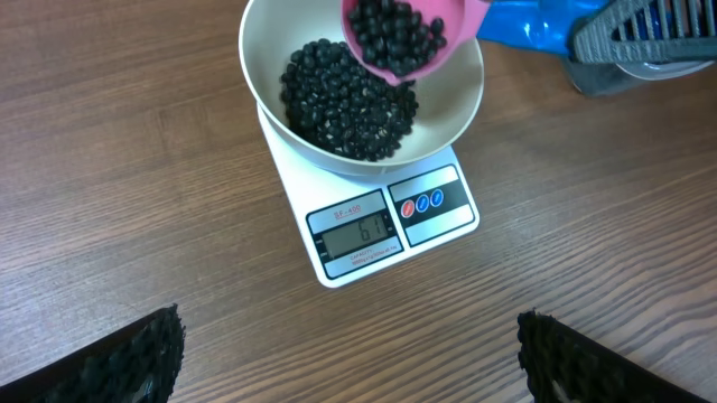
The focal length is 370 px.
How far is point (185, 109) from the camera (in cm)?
31.4
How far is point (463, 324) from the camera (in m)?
0.310
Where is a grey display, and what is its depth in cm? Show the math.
Pixel: (364, 231)
Opposite edges: (326, 246), (383, 224)
Apparent size = √((383 - 326)² + (246 - 224)²) = 61 px
Actual size ≈ 4.9 cm
Distance from the camera = focal length × actual size / apparent size = 370 × 4.9 / 61 = 29.7 cm
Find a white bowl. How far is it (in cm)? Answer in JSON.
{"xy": [282, 24], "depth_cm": 26.9}
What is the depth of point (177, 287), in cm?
27.5
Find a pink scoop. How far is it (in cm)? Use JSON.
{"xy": [459, 20], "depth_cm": 19.2}
